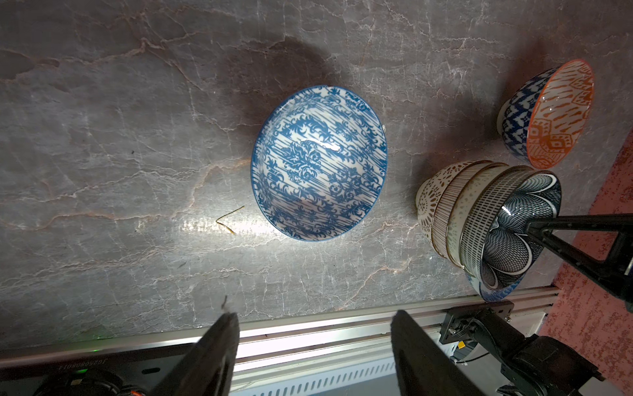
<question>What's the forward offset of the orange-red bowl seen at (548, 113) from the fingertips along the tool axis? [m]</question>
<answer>0.262 m</answer>
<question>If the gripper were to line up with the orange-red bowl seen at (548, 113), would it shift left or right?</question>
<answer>Right</answer>
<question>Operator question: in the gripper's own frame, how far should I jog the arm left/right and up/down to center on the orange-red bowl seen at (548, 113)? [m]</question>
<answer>0.327 m right, 0.045 m up</answer>
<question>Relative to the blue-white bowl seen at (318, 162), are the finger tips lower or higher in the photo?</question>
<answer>Lower</answer>
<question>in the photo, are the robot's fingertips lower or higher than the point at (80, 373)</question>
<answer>Higher</answer>
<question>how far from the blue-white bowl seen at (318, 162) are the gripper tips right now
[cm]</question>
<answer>15.4 cm</answer>
